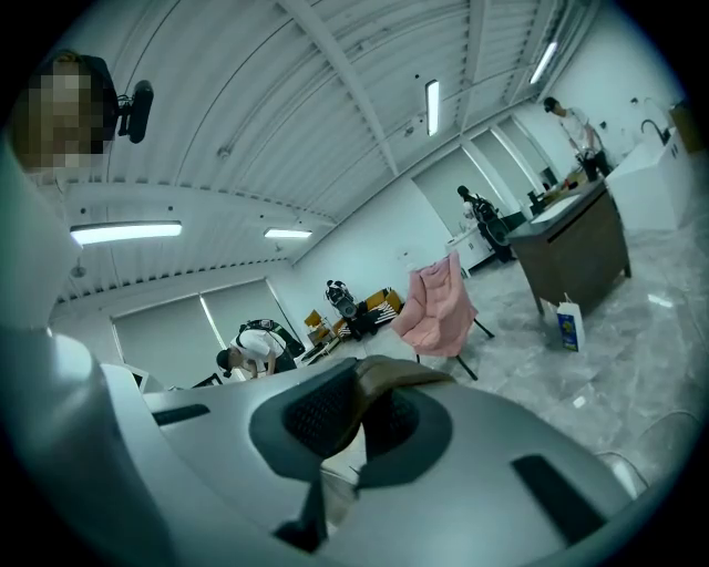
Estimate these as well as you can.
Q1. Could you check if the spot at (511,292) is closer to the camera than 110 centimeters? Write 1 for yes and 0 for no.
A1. 0

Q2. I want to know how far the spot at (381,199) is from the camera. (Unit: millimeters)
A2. 3760 millimeters

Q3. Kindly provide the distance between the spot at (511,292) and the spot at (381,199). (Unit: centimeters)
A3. 326.6 centimeters

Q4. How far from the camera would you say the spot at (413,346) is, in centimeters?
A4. 128.5 centimeters

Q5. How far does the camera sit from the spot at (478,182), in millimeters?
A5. 2965 millimeters

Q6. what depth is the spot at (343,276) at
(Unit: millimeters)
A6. 4367 millimeters

